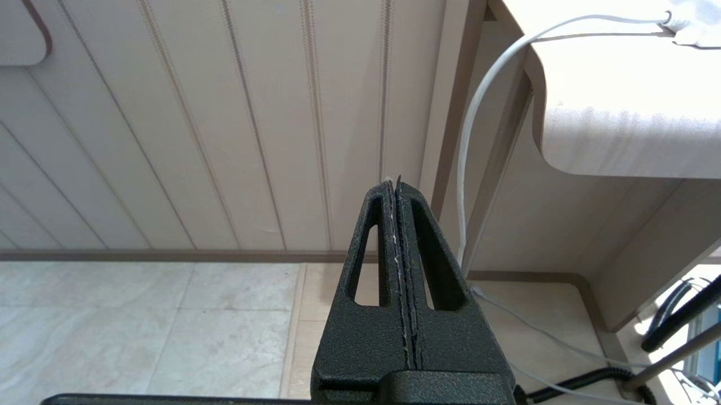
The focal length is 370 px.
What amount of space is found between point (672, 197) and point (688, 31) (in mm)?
581

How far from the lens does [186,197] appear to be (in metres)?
0.814

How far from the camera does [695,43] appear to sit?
251mm

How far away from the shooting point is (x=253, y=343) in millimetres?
819

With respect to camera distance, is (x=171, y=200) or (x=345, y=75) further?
(x=171, y=200)

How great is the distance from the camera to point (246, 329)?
0.840m

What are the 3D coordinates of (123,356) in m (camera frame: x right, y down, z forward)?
(-0.525, 0.327, 0.805)

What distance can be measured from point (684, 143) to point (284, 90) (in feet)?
1.796

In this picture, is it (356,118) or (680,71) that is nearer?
(680,71)

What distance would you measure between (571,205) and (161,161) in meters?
0.846

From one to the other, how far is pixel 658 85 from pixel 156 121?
2.372ft

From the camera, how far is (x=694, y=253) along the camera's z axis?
64.8cm

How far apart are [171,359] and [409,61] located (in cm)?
78.1

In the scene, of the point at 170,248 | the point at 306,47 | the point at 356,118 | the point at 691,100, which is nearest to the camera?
the point at 691,100

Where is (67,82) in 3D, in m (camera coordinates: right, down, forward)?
(-0.499, -0.213, 0.618)

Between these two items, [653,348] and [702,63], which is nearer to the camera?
[702,63]

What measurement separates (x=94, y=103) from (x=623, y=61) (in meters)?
0.769

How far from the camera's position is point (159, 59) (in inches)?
23.32

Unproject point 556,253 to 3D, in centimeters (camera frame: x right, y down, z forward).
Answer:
(46.7, 10.9, 87.9)

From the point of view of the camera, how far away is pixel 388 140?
710 millimetres

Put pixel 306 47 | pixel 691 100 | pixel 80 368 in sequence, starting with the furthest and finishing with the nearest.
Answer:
pixel 80 368
pixel 306 47
pixel 691 100

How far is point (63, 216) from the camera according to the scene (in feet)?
2.815

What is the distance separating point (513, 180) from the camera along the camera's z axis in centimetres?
72.3
